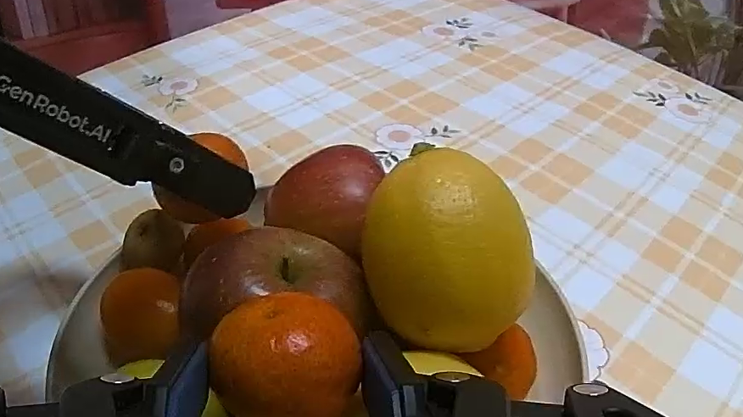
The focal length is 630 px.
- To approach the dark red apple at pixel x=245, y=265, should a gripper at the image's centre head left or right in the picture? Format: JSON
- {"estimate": "left"}
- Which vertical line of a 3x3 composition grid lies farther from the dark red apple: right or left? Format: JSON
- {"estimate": "right"}
